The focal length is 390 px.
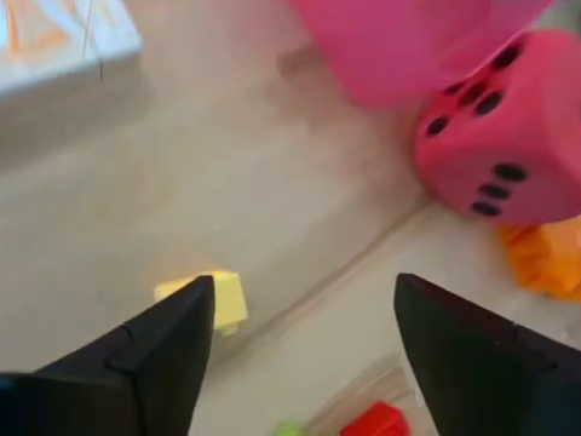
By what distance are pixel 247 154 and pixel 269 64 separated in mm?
52

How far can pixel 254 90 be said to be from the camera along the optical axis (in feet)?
0.68

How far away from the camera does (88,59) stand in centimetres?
15.5

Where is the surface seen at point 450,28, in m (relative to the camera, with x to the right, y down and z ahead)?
(0.111, -0.131, 0.276)

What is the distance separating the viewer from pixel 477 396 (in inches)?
2.85

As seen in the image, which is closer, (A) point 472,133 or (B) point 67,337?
(B) point 67,337

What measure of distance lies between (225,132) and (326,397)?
0.15m

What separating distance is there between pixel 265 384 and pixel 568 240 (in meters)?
0.22

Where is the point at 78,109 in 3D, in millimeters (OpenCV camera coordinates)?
(-94, -48, 168)

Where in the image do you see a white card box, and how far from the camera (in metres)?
(5, 50), 0.143 metres

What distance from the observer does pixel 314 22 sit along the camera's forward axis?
0.22m

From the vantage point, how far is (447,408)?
8.3 centimetres

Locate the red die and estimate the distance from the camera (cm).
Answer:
(524,126), 18.7 cm

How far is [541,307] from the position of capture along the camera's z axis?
0.29m

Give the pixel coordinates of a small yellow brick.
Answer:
[222,297]

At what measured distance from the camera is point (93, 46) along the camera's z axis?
0.512ft

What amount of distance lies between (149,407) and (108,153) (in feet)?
0.45

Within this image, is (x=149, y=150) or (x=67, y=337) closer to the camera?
(x=67, y=337)

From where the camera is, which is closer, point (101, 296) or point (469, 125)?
point (101, 296)

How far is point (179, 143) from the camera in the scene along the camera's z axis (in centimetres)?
18.7
